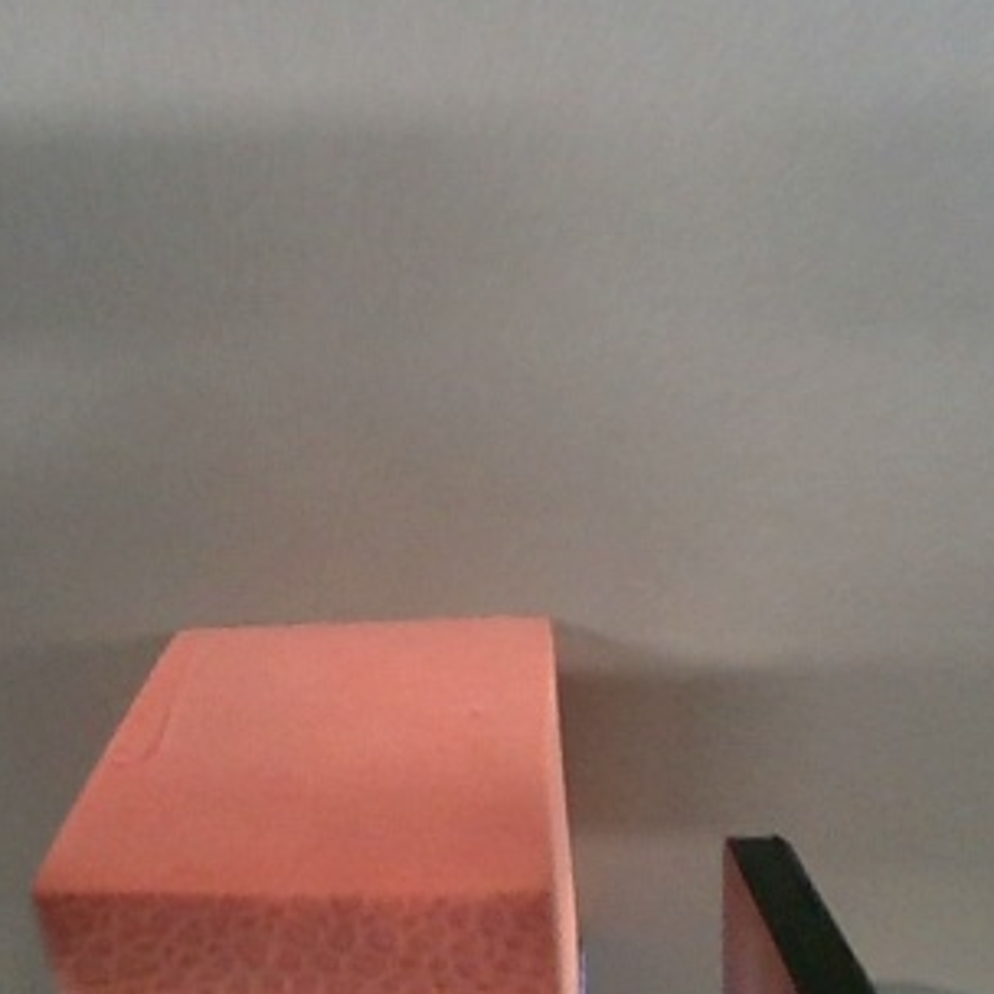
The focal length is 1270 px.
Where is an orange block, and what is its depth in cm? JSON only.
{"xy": [305, 897], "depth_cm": 13.0}
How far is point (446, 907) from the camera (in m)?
0.130
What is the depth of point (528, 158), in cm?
17.0
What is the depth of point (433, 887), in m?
0.130
